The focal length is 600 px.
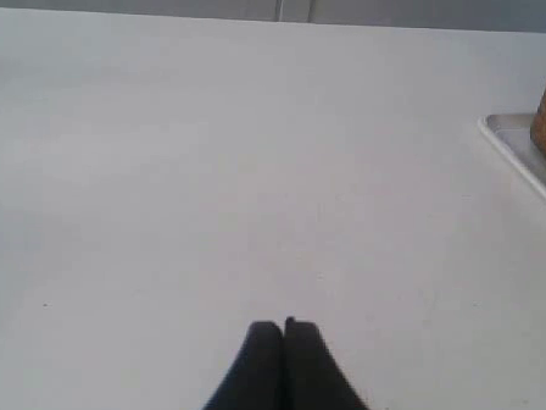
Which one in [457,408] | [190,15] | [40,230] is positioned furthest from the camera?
[190,15]

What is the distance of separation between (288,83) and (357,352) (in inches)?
13.72

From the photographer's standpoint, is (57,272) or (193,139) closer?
(57,272)

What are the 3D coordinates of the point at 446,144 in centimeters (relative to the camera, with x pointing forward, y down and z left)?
(53.4, -5.4, -15.5)

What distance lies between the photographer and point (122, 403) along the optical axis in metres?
0.280

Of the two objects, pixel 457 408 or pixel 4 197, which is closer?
pixel 457 408

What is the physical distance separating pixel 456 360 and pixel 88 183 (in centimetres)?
26.5

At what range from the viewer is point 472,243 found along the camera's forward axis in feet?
1.366

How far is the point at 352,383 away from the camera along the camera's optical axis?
0.303 m

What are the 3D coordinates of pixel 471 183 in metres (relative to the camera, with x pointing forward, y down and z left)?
(0.484, -0.017, -0.159)

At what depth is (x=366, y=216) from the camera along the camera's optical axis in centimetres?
42.7

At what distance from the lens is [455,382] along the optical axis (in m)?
0.312

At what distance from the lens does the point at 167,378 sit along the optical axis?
0.293 m

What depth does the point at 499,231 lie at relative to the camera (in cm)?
43.2

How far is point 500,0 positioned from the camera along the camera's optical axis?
111.2cm

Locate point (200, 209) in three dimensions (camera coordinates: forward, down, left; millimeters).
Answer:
(410, 3, 50)

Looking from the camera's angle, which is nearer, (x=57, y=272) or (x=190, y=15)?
(x=57, y=272)

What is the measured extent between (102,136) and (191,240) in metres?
0.146

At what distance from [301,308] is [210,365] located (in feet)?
0.218

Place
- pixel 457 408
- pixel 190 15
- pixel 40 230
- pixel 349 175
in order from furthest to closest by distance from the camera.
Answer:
pixel 190 15 > pixel 349 175 > pixel 40 230 > pixel 457 408

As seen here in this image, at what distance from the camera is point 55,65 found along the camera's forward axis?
1.880ft

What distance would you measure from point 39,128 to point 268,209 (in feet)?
0.644

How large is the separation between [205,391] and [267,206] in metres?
0.161
